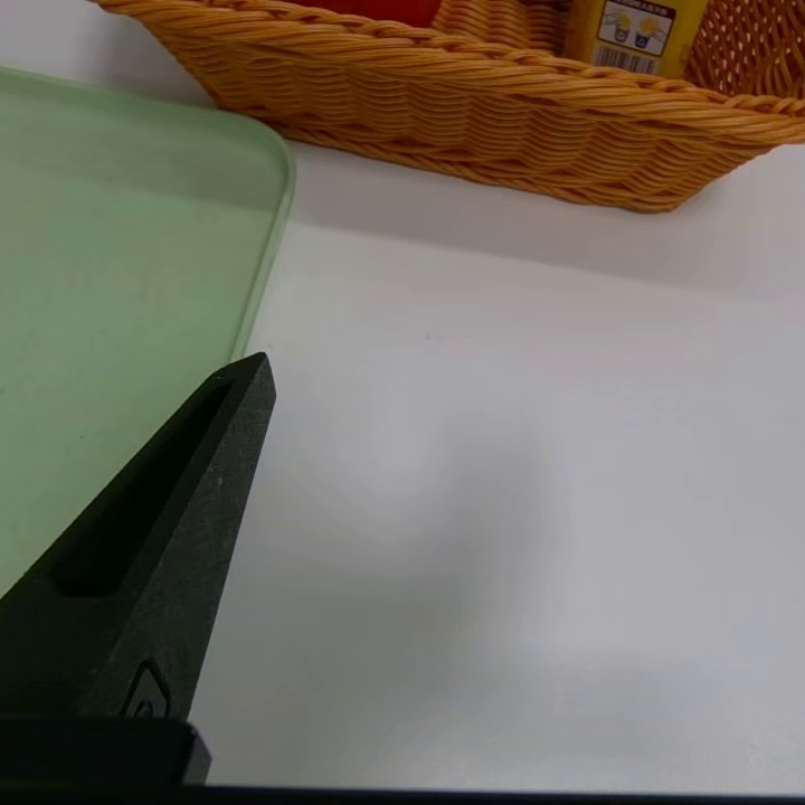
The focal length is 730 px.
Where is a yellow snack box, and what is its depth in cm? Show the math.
Location: (631, 35)
Opposite edges: (567, 39), (693, 39)
Span in pixels = 693 − 567 = 126 px
True span ≈ 5.9 cm
Depth = focal length × true span ÷ span in pixels = 730 × 5.9 ÷ 126 = 34.2 cm
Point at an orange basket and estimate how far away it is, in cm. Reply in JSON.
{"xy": [452, 98], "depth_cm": 28.0}
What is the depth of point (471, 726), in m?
0.231
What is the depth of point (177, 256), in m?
0.292
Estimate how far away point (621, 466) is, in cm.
28.3
